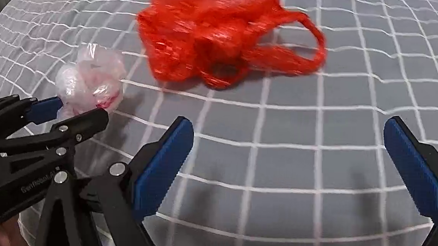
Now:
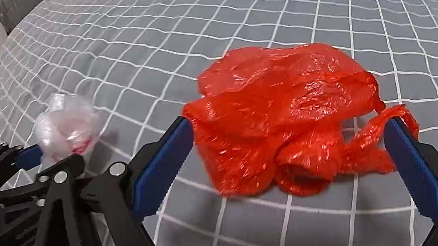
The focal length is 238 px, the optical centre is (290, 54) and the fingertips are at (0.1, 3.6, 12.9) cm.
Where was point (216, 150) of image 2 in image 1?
[154, 41]
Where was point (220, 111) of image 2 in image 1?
[159, 10]
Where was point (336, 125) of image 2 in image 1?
[238, 17]
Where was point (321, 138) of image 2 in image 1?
[225, 25]
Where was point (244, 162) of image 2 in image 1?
[172, 48]
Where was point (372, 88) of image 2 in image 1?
out of view
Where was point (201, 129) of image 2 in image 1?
[144, 24]
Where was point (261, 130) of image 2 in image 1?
[188, 28]
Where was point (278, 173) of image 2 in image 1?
[198, 62]
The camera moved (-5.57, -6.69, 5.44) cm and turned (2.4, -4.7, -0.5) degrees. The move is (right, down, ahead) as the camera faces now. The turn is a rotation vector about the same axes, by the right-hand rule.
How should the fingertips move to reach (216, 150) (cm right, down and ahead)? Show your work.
In image 1: (154, 41)
Lens distortion: too large to triangulate
Depth by eye ≈ 13.9 cm
Right of the camera ≈ -4.8 cm
Down from the camera ≈ 6.2 cm
Offset = (right, down, depth) − fingertips = (-4.8, 6.2, 13.9) − (0.1, 3.6, 12.9) = (-4.9, 2.6, 1.0) cm
Between the fingers? no
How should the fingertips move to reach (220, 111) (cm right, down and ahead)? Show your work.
In image 1: (159, 10)
Lens distortion: too large to triangulate
Depth by eye ≈ 13.8 cm
Right of the camera ≈ -4.3 cm
Down from the camera ≈ 3.4 cm
Offset = (right, down, depth) − fingertips = (-4.3, 3.4, 13.8) − (0.1, 3.6, 12.9) = (-4.4, -0.2, 0.9) cm
Between the fingers? maybe
